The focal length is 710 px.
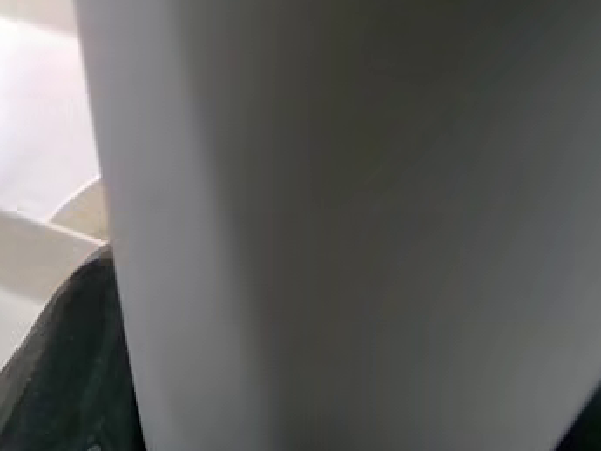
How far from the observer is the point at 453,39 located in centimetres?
4.9

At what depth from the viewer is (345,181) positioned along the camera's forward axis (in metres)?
0.055

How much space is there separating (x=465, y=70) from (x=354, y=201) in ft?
0.043

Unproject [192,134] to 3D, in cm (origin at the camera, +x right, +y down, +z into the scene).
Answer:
(-0.9, -0.7, 5.6)

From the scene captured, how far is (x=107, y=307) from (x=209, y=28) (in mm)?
31

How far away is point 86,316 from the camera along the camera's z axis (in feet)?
0.221

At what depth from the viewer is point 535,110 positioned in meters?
0.052

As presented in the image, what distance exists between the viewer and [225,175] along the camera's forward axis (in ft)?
0.187

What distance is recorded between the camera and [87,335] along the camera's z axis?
65 mm

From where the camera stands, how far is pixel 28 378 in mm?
63

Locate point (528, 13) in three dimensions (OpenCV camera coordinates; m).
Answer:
(0.015, -0.015, 0.048)

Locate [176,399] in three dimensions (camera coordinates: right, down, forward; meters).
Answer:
(-0.011, 0.015, 0.062)

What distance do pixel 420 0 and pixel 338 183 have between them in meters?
0.015

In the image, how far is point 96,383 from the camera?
0.201 ft

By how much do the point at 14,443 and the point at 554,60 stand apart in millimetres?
52

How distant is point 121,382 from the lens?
2.46 inches
